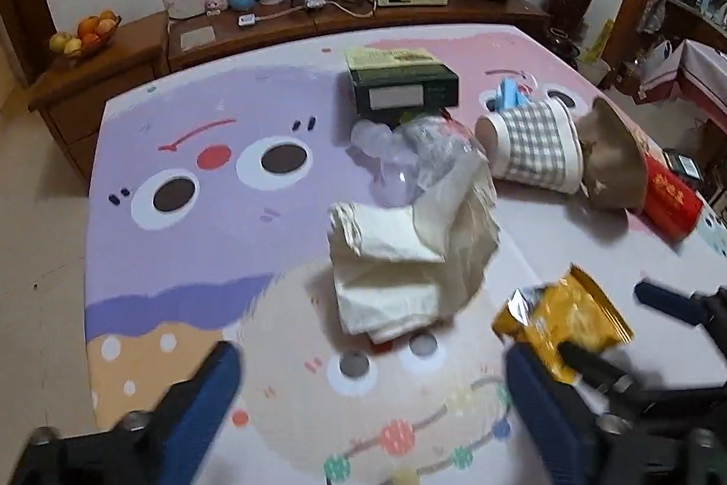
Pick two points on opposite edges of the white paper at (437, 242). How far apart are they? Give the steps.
Physical size ~ 9.4 cm
Endpoints: (334, 282), (494, 221)
Size in the image = sqrt((494 - 334)**2 + (282 - 221)**2) = 171 px
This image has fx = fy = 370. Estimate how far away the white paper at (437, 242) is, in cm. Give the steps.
Distance = focal length * physical size / size in the image = 370 * 9.4 / 171 = 20.3 cm
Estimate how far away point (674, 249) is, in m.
0.278
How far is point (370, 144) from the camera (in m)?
0.293
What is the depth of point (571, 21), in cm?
147.0
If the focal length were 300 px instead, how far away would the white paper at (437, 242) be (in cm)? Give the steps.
Distance = focal length * physical size / size in the image = 300 * 9.4 / 171 = 16.5 cm
